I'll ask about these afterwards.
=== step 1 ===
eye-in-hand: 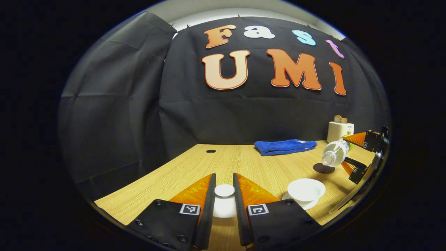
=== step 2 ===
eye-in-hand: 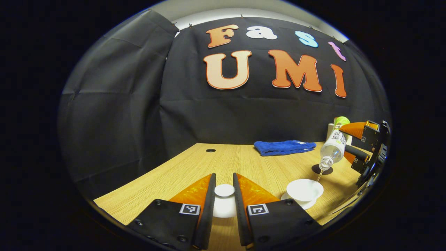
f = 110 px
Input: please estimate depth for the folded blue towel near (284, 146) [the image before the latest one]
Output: Approximately 20.8 inches.
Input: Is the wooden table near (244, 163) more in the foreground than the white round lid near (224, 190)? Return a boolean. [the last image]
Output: False
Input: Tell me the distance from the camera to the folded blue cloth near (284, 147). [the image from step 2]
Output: Approximately 20.5 inches.
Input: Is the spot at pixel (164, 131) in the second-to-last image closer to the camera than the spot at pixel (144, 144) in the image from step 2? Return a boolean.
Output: False
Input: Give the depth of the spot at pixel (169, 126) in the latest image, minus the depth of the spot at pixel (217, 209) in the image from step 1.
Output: 23.9 inches.
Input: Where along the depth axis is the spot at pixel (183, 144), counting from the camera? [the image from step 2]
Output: Approximately 28.8 inches.
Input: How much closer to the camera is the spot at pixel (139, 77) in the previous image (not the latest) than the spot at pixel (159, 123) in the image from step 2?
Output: 7.9 inches.
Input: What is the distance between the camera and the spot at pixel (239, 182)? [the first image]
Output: Approximately 4.6 inches.
